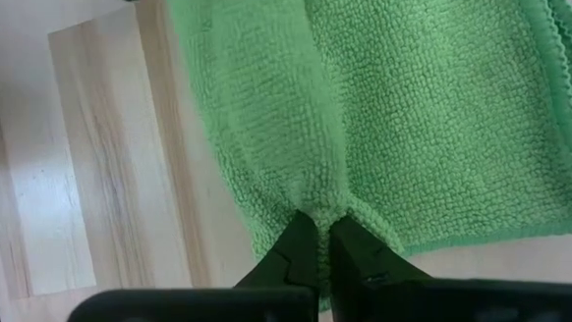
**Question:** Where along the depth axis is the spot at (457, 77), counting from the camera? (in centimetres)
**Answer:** 11.6 cm.

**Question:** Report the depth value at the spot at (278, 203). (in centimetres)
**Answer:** 11.4 cm.

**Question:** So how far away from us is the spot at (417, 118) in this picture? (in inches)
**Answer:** 4.6 in.

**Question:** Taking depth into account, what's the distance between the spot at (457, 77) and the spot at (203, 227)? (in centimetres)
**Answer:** 10.8 cm.

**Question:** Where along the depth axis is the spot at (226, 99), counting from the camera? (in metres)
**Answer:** 0.115 m.

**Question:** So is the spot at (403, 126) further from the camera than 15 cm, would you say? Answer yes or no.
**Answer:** No.

